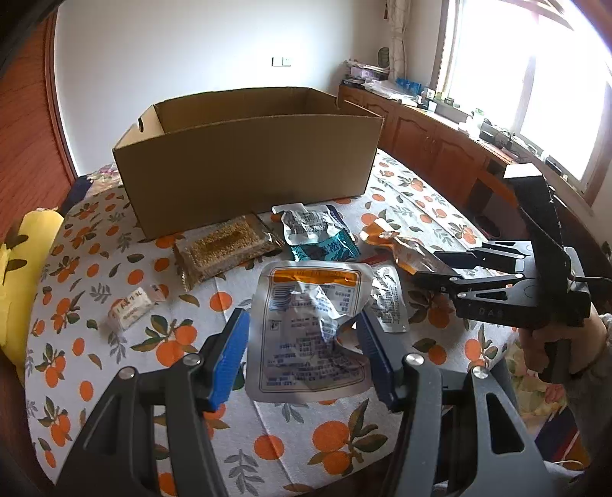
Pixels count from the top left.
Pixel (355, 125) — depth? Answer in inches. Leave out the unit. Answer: 9.4
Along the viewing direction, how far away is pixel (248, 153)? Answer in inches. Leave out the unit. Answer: 8.5
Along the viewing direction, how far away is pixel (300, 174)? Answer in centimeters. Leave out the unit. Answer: 26.3
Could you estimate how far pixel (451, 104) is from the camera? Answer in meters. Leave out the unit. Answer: 1.253
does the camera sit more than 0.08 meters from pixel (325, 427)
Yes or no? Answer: yes
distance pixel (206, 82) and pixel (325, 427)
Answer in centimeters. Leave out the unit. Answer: 209.1
